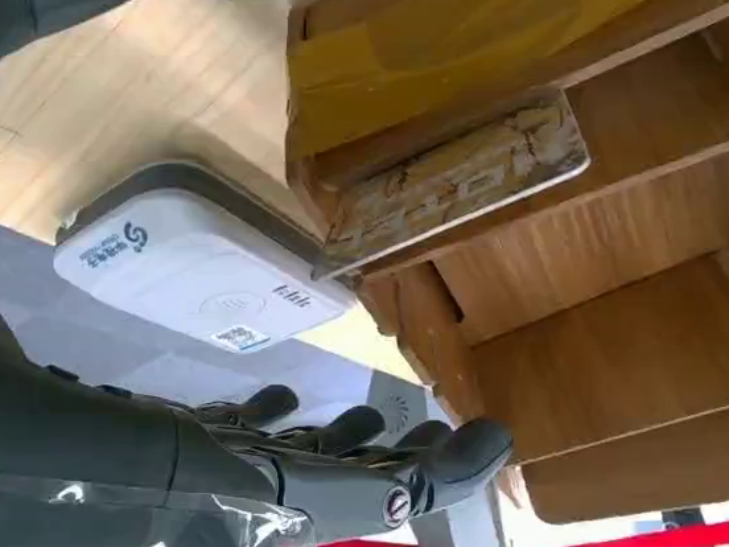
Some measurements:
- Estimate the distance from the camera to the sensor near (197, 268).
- 24.3 centimeters
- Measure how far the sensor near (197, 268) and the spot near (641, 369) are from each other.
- 17.6 centimeters
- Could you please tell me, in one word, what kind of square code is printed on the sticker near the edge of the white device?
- QR
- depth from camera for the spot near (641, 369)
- 19.5 centimeters
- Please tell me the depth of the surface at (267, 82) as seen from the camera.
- 20.1 centimeters
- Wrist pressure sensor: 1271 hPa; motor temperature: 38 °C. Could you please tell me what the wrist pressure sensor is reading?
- The wrist pressure sensor is reading 1271 hPa.
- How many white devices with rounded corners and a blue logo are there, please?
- Just one
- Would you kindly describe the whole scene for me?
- A dark robotic hand reaches in from the lower left, near a white device with rounded corners and printed markings. On the right is a brown wooden structure with open compartments and a yellowish covering along its top. Behind them are a light wood-look surface and a grey area, with a strip of bright red along the bottom edge.
